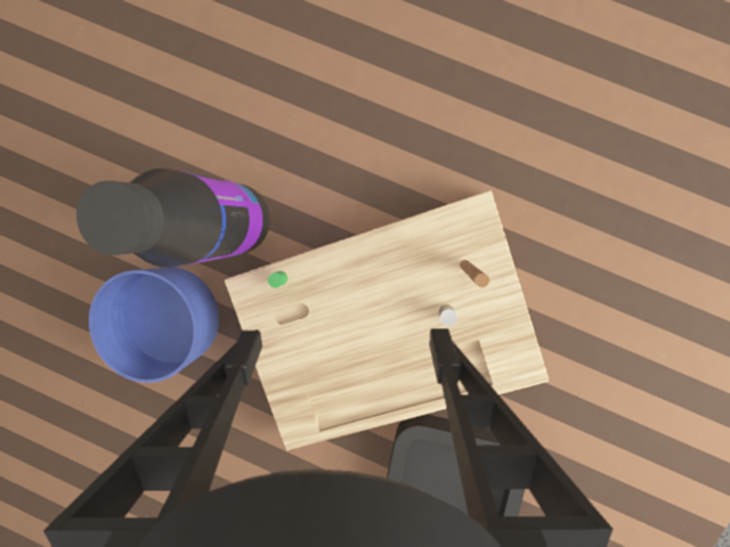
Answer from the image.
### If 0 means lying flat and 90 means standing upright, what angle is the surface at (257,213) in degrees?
90

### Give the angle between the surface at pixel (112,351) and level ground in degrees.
88

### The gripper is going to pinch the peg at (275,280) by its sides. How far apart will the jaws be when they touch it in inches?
0.4

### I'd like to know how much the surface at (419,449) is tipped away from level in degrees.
0

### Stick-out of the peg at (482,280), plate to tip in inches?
2.6

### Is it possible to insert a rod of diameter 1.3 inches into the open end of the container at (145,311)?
yes

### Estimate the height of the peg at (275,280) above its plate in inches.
0.4

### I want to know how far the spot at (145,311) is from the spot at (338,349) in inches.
5.7

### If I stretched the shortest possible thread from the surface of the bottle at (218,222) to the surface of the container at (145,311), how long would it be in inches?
1.0

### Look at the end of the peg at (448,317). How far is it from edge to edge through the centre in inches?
0.4

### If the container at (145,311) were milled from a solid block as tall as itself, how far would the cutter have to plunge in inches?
1.2

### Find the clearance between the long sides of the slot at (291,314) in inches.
0.4

